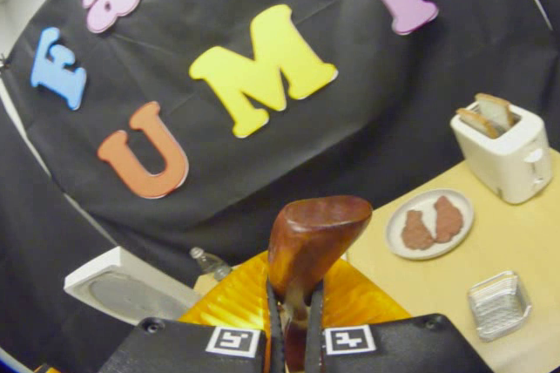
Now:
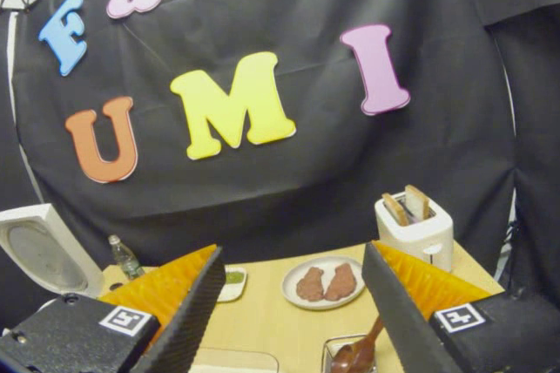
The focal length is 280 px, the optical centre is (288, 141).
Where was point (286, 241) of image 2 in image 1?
[372, 192]
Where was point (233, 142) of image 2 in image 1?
[278, 105]
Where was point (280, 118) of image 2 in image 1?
[316, 64]
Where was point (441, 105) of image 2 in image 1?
[469, 8]
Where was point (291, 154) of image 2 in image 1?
[340, 97]
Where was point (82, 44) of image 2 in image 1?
[79, 71]
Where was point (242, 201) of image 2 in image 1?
[313, 164]
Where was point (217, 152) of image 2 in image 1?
[265, 121]
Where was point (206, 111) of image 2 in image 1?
[238, 84]
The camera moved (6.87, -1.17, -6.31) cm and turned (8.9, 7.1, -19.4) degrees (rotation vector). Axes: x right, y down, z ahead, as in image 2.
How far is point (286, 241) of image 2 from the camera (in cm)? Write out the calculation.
In image 1: (372, 192)
Lens distortion: too large to triangulate
Estimated depth ≈ 86.7 cm
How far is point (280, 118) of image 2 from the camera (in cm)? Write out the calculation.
In image 1: (316, 64)
Lens distortion: too large to triangulate
Estimated depth ≈ 84.5 cm
